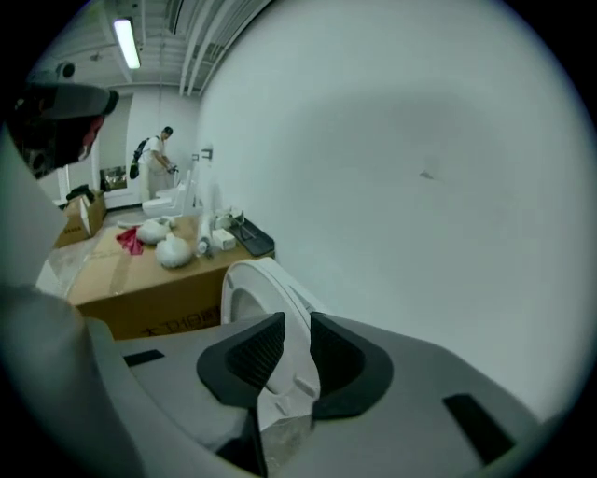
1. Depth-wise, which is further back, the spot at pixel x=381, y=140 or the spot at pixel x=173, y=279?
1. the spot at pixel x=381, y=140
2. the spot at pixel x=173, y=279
2. the spot at pixel x=173, y=279
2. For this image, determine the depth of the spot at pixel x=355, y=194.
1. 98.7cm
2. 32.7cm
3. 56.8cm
2. 32.7cm
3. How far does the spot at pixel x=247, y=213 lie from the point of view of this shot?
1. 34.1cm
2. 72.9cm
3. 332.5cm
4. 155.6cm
2. 72.9cm
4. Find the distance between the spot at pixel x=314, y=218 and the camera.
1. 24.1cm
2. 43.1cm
2. 43.1cm
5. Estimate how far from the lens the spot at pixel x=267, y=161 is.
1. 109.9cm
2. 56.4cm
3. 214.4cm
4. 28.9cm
2. 56.4cm
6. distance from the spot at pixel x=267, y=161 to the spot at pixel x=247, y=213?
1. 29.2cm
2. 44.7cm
1. 29.2cm
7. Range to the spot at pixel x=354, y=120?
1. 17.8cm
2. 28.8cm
2. 28.8cm
